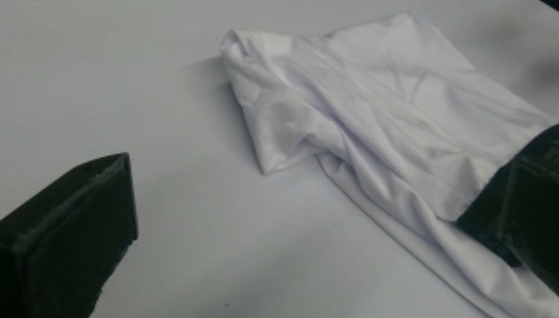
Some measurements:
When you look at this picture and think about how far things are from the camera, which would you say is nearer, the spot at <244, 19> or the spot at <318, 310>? spot at <318, 310>
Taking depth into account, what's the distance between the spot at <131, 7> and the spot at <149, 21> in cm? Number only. 2.0
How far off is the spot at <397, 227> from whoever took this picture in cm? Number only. 20.5
